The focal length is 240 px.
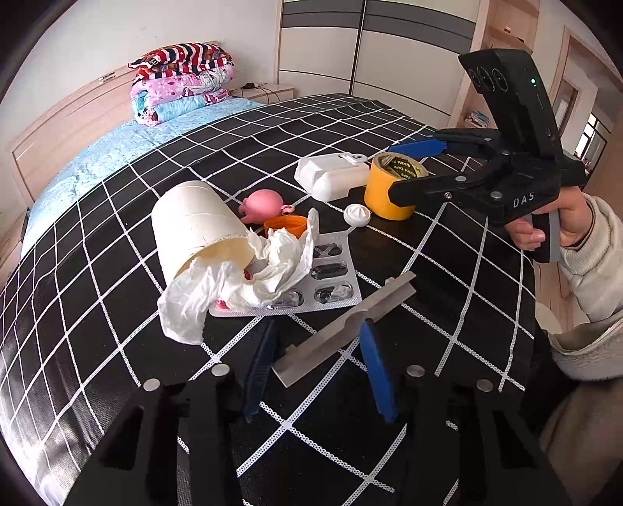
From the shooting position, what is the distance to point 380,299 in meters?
0.137

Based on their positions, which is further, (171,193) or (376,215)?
(376,215)

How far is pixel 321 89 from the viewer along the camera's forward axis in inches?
65.28

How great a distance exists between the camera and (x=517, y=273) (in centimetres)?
16.7

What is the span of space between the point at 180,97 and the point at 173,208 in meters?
1.457

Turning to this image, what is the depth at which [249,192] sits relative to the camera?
0.201m

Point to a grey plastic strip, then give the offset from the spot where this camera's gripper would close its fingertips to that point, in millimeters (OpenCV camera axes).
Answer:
[350,315], offset (18, -8, -2)

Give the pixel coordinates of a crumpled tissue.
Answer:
[250,284]

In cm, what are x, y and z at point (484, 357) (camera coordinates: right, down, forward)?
(10.8, 5.9, 12.0)

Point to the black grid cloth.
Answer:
(97, 311)

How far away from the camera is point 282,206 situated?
16.6 centimetres

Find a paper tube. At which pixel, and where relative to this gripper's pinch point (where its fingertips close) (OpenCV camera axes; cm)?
(194, 225), offset (-7.1, -5.8, -0.8)

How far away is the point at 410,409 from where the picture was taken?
60 mm

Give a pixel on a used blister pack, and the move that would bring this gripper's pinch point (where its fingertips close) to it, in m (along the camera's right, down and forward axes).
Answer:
(331, 272), offset (0.009, -0.031, 0.018)

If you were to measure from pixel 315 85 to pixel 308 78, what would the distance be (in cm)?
10.6

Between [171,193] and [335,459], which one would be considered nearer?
[335,459]

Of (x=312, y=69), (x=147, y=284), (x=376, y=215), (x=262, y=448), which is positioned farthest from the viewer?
(x=312, y=69)

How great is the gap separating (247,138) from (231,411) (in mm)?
309

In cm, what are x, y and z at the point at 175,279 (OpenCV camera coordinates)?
(-5.9, 0.5, 8.6)

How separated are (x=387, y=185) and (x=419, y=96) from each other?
171.3 centimetres

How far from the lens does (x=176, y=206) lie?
0.446 ft

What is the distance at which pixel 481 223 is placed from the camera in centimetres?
20.4

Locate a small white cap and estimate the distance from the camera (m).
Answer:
[356, 214], 0.177 m
